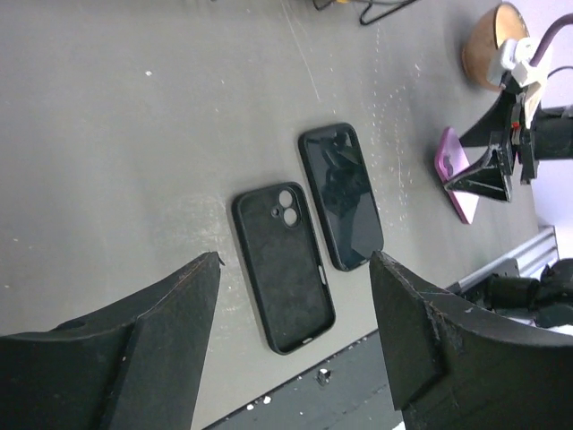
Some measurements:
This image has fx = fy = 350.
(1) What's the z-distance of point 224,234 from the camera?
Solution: 29.9 centimetres
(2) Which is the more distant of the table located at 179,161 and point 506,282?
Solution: point 506,282
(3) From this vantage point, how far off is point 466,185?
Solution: 44.0 centimetres
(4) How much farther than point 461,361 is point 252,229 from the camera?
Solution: 24.4 centimetres
